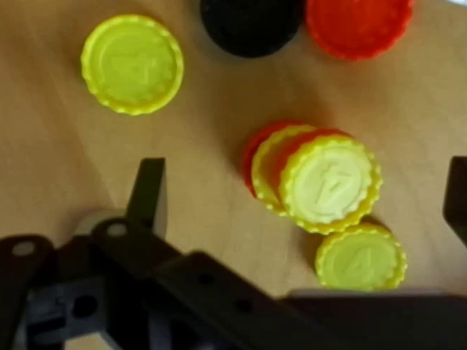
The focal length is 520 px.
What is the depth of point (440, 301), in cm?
9.4
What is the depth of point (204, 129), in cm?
17.6
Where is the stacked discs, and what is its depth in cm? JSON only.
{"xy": [331, 184], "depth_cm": 15.9}
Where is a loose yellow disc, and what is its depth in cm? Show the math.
Position in the image: (361, 260)
Opposite edges: (315, 256), (406, 256)
Size in pixels = 406 - 315 = 91 px
Physical size: about 3.2 cm
Distance = focal length * physical size / size in pixels = 520 * 3.2 / 91 = 18.3 cm
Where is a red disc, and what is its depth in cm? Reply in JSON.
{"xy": [358, 9], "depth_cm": 15.7}
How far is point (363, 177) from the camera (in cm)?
16.0
